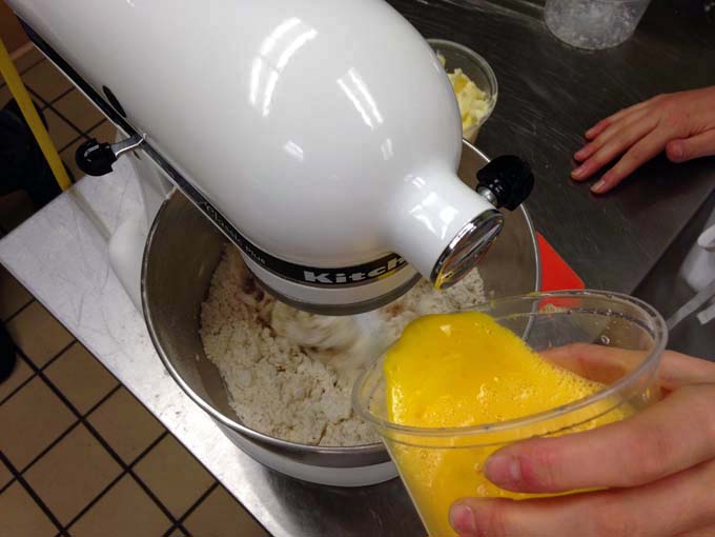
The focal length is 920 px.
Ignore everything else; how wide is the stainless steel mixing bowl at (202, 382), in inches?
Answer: 9.3
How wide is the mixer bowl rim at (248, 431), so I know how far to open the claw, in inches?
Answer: 7.5
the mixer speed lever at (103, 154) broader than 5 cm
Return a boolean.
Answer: False
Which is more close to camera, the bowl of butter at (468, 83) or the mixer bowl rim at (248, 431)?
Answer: mixer bowl rim
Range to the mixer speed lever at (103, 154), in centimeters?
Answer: 47.5
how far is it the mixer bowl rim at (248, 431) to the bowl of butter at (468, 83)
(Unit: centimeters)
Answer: 35.3
